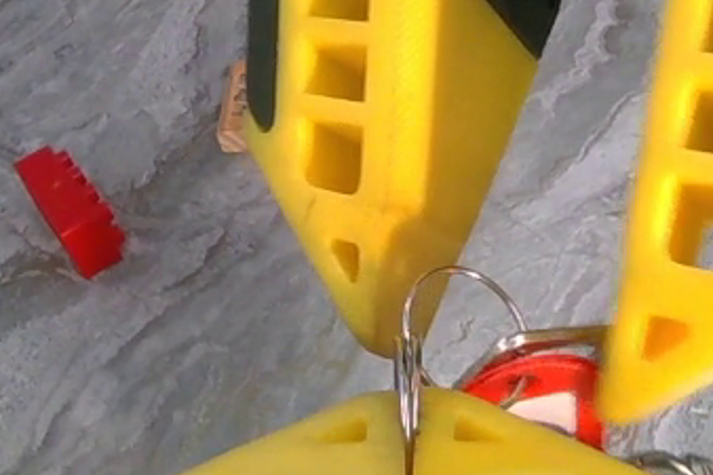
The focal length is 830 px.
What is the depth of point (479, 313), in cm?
33.6
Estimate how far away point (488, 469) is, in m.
0.072
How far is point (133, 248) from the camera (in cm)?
38.6
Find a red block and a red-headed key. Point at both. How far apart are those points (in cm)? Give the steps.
Red block: pixel (70, 212), depth ≈ 36.6 cm
Red-headed key: pixel (534, 387), depth ≈ 9.7 cm
Difference in the image plane ≈ 15.9 cm
Depth difference = 36.6 − 9.7 = 26.9 cm
Straight-line distance = √(difference in the image plane² + depth difference²) = √(15.9² + 26.9²) = 31.2 cm
